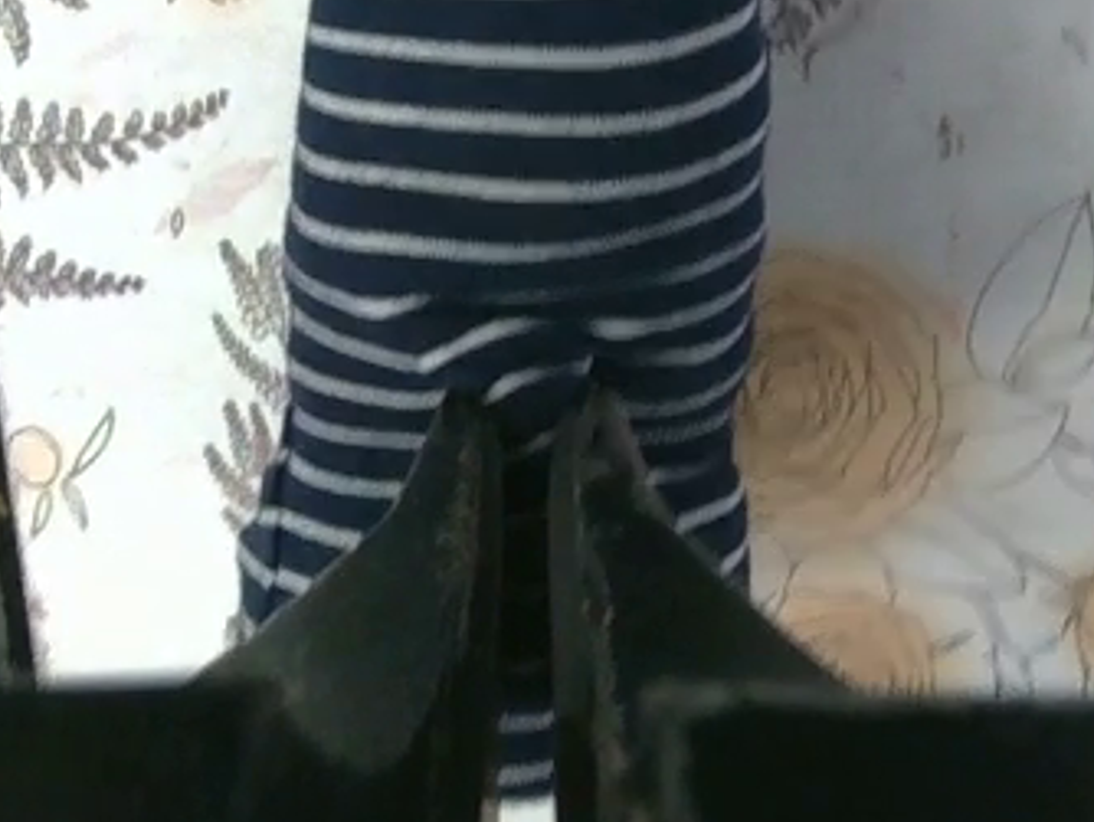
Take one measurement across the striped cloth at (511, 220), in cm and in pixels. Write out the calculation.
True size ≈ 4.8 cm
Edge pixels: (289, 208), (763, 235)
Size in the image = √((763 − 289)² + (235 − 208)²) = 475 px
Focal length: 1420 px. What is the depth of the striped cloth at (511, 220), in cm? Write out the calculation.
Depth = focal length × true size ÷ size in the image = 1420 × 4.8 ÷ 475 = 14.3 cm
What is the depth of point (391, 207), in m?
0.138
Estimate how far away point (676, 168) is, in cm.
13.6
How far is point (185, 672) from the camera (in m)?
0.200
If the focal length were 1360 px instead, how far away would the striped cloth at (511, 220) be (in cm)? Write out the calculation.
Depth = focal length × true size ÷ size in the image = 1360 × 4.8 ÷ 475 = 13.7 cm
